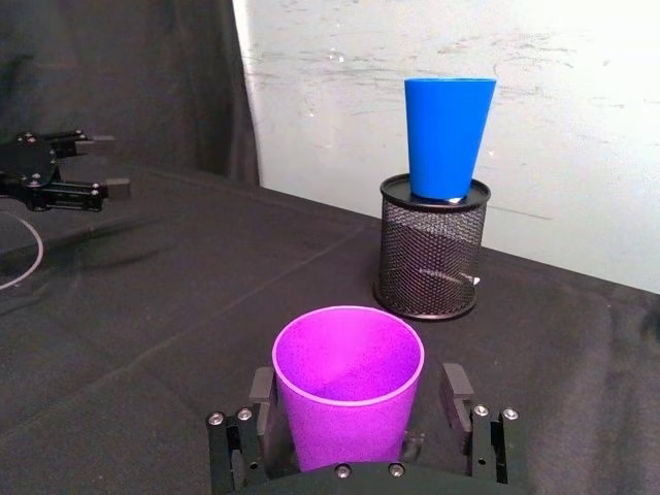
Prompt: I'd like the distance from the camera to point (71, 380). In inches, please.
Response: The depth is 11 inches.

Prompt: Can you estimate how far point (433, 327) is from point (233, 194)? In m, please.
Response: It's about 0.41 metres.

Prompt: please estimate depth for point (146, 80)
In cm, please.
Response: Around 83 centimetres.

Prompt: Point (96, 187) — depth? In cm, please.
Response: Its depth is about 34 centimetres.

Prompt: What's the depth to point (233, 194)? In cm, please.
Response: Point (233, 194) sits about 63 centimetres away.

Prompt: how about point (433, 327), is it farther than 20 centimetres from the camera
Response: yes

